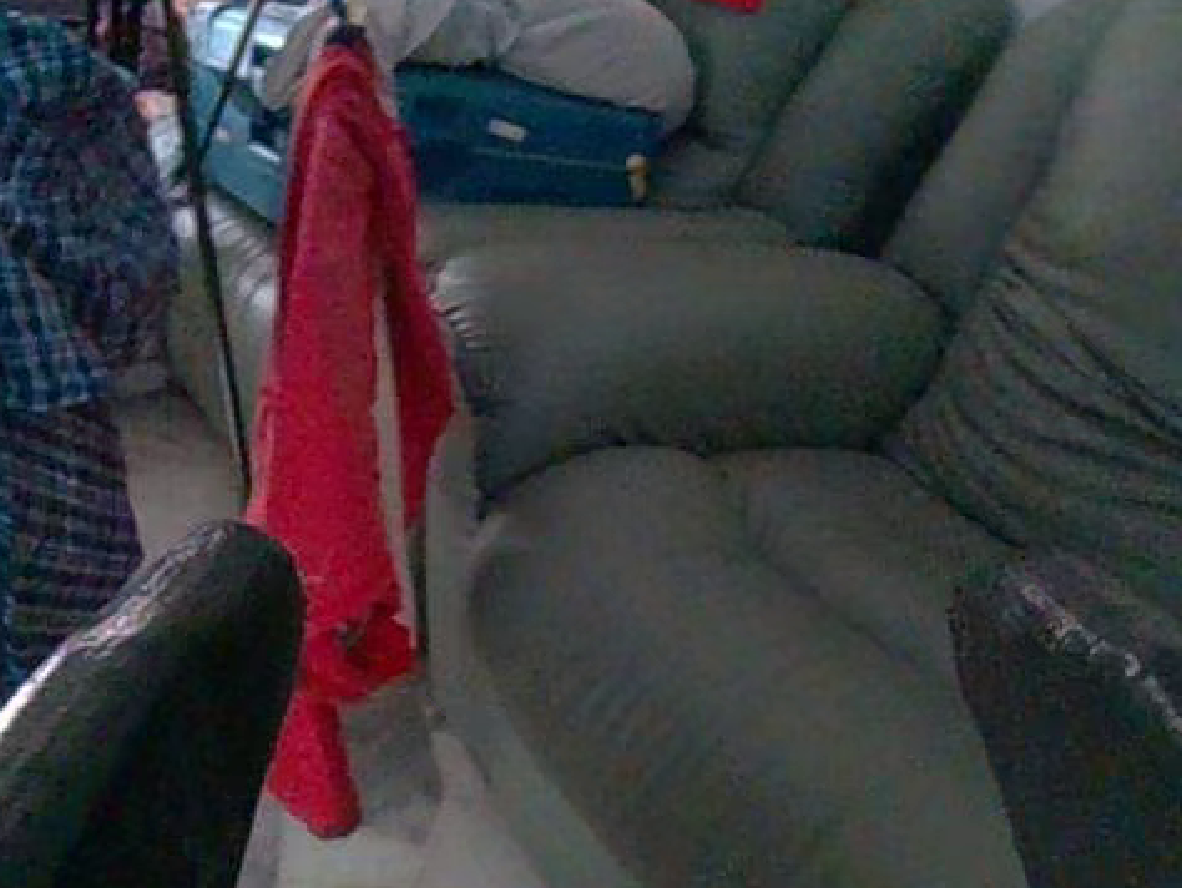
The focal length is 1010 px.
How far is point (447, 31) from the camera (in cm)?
100.0
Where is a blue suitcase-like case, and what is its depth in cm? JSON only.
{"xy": [499, 138], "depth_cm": 110.2}
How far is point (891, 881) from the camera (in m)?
0.544
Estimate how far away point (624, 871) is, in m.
0.770
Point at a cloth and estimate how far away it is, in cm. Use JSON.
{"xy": [350, 243], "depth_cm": 58.5}
